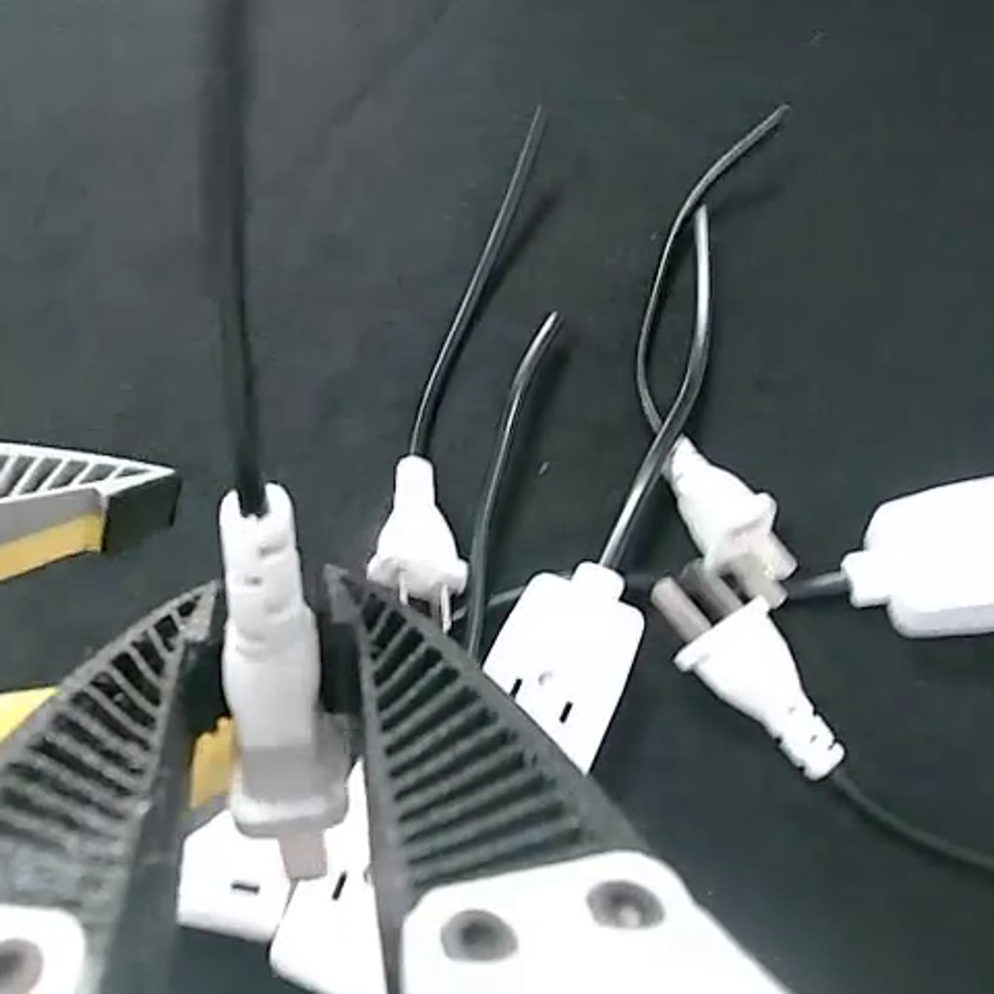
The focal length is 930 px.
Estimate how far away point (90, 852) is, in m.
0.087
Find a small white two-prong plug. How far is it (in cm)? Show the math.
Pixel: (742, 657)
Opposite edges: (725, 699), (781, 635)
Apparent size = √((781 − 725)² + (699 − 635)²) = 85 px
Actual size ≈ 2.1 cm
Depth = focal length × actual size / apparent size = 930 × 2.1 / 85 = 23.0 cm
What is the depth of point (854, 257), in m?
0.279
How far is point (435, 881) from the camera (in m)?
0.085
